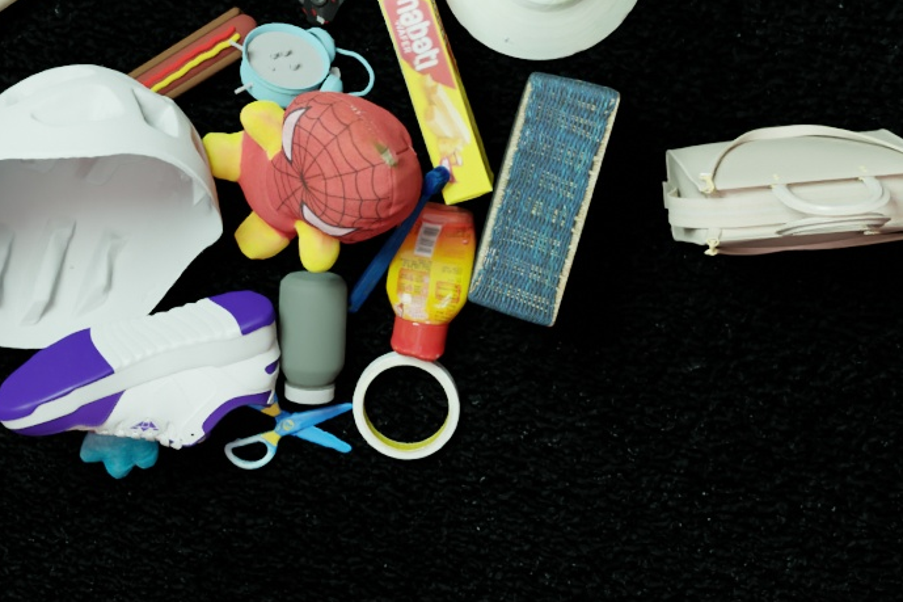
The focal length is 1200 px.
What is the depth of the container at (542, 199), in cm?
97.0
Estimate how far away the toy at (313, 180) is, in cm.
97.8
